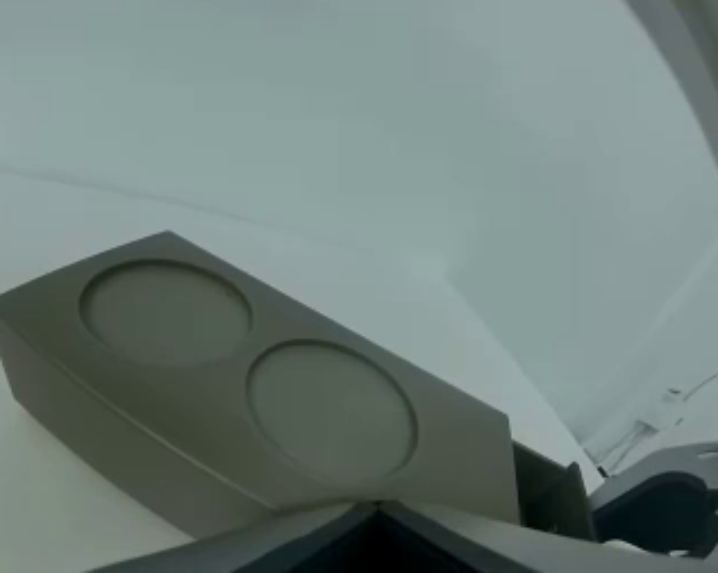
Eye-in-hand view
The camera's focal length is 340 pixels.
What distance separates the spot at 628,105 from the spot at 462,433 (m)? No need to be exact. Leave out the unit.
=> 0.68
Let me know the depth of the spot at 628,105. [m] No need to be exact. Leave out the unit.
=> 0.49
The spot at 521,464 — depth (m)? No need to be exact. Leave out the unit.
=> 0.18
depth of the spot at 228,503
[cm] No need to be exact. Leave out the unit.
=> 10
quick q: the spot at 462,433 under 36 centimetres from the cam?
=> yes
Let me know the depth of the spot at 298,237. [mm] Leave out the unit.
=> 461
